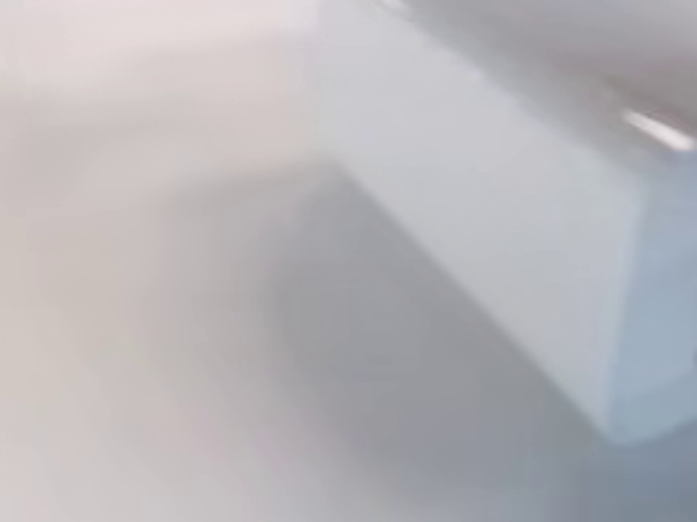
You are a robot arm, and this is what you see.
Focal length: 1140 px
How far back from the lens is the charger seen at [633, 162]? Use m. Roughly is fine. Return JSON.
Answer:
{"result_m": 0.08}
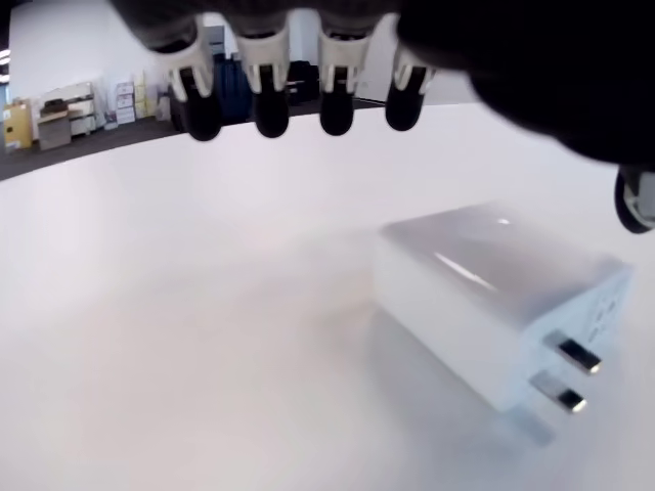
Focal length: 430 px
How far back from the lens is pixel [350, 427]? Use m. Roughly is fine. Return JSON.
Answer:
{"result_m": 0.09}
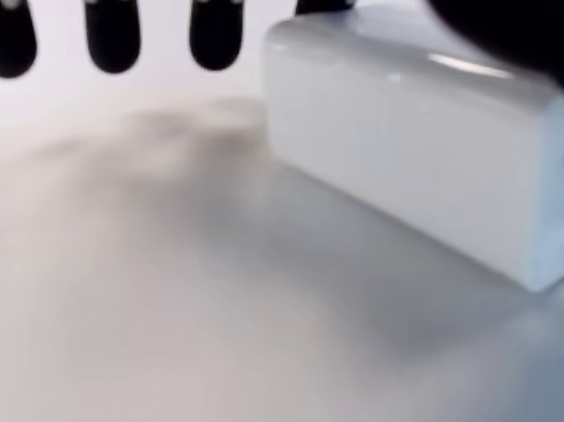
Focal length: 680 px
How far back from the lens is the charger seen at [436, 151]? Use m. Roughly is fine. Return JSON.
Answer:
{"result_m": 0.10}
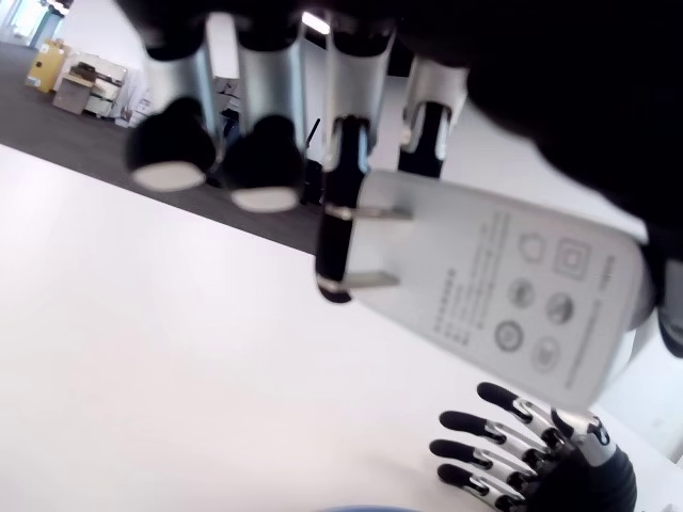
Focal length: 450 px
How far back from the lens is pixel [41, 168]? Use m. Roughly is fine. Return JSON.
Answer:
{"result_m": 0.44}
